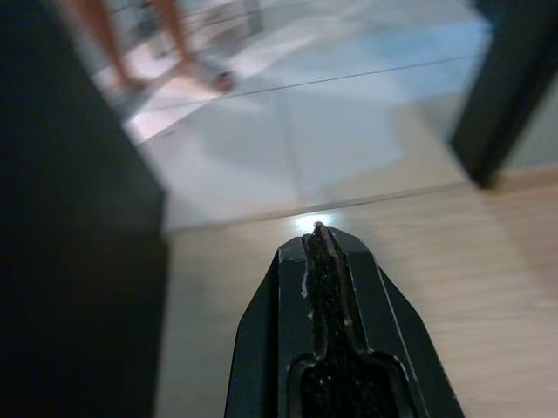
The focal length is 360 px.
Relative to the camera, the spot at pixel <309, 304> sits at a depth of 69 mm.
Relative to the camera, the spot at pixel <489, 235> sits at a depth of 808 mm.
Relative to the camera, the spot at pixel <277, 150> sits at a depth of 1014 mm.
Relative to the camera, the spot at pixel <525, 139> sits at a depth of 750 mm.
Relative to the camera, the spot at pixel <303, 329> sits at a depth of 64 mm.
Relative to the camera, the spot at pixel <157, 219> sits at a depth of 915 mm.
